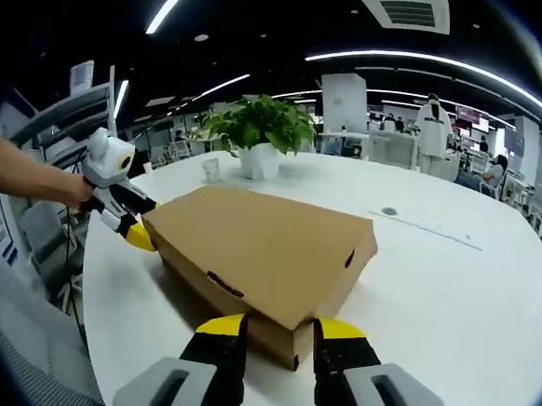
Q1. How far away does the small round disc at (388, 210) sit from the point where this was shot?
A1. ~0.407 m.

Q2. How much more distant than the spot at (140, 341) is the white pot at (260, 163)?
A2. ~0.517 m.

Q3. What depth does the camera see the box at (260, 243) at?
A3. ~0.158 m.

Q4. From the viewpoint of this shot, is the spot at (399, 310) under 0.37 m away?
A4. Yes.

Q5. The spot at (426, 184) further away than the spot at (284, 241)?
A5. Yes.

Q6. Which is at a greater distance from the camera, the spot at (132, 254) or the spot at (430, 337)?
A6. The spot at (132, 254).

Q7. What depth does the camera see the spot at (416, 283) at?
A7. ~0.201 m.

